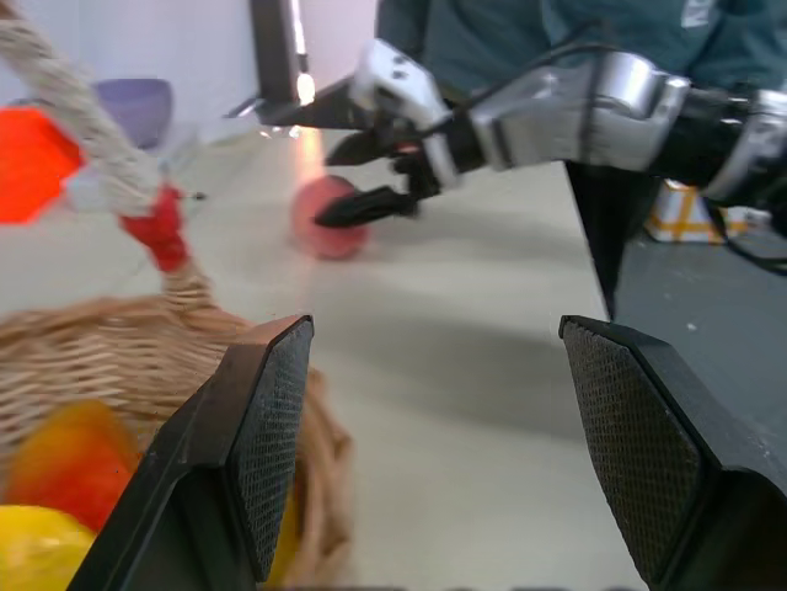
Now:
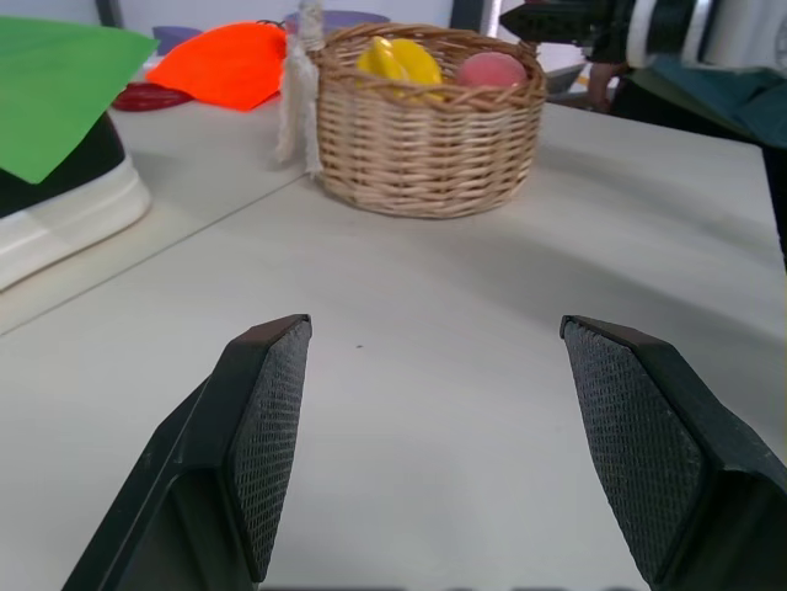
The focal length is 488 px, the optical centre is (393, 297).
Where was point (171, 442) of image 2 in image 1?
on the gripper
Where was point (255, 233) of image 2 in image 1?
hidden
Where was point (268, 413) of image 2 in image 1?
on the gripper
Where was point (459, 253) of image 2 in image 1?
hidden
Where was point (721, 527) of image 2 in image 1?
on the gripper
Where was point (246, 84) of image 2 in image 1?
[18, 189]
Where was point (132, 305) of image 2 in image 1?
out of view
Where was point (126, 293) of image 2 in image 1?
out of view
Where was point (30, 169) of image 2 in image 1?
out of view
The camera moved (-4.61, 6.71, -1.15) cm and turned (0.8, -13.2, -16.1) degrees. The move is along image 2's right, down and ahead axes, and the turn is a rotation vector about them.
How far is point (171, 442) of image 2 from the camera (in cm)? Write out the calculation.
Match in image 1: it moves with the camera, so can't triangulate
Depth ~ 6.4 cm
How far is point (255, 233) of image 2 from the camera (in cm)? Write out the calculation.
Match in image 1: hidden, so can't triangulate
Depth ~ 34.6 cm
